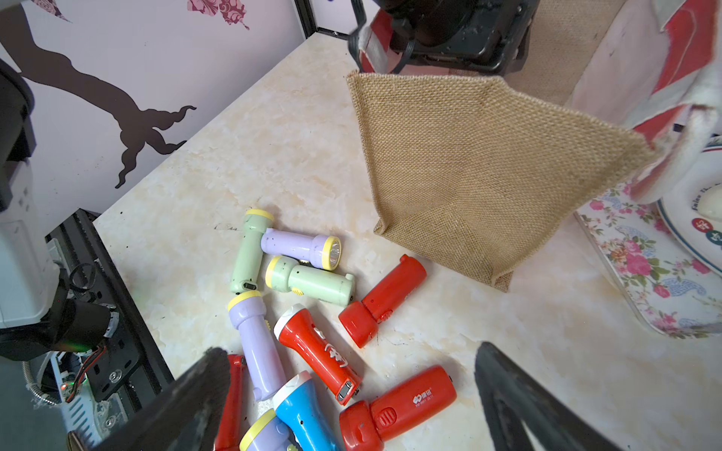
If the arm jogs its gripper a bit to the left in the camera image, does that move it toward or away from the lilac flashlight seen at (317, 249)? toward
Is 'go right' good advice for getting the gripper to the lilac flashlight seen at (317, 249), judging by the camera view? no
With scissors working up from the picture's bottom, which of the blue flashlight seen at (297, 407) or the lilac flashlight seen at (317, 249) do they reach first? the blue flashlight
